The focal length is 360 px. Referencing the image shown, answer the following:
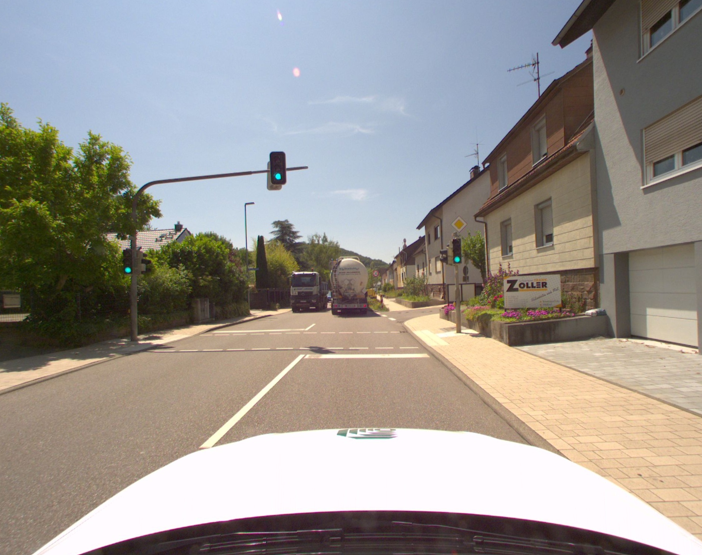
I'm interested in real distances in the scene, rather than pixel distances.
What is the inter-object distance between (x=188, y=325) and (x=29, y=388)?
38.1ft

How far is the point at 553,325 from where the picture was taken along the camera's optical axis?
360 inches

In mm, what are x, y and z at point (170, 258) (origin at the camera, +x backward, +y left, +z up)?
(-19158, 9406, 936)

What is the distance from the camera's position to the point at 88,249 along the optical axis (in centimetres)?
1180

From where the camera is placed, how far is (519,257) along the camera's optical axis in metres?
14.2

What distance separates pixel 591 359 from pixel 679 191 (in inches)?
144

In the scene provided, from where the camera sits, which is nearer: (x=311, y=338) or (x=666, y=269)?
(x=666, y=269)

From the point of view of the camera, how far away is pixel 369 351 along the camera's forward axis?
9.27 meters

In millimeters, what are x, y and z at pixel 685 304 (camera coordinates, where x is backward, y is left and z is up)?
(-7235, -6919, -549)

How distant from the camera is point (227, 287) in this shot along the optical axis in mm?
21340

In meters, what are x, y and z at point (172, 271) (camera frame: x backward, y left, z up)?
(-18.38, 8.91, 0.25)

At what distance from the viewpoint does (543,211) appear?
41.2 ft

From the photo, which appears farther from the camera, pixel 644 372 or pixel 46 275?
pixel 46 275

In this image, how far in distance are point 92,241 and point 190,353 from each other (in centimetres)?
482

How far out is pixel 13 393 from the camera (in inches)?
239

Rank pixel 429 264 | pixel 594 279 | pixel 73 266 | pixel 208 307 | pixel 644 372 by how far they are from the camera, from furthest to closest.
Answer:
1. pixel 429 264
2. pixel 208 307
3. pixel 73 266
4. pixel 594 279
5. pixel 644 372

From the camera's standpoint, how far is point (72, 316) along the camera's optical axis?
1138 cm

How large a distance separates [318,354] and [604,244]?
7891 mm

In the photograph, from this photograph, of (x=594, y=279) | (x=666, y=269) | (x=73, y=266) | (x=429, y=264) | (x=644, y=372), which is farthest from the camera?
(x=429, y=264)

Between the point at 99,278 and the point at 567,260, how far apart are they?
15587mm

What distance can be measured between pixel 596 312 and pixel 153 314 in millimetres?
16001

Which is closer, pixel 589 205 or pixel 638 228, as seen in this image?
pixel 638 228

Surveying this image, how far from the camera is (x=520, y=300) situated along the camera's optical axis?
10167mm
